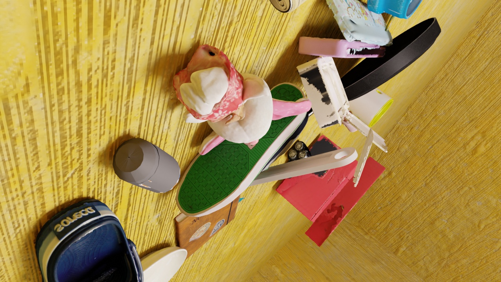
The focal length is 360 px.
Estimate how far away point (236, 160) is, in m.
0.48
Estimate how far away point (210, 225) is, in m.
0.74
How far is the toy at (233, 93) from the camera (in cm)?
39.4
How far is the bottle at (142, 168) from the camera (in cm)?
39.3
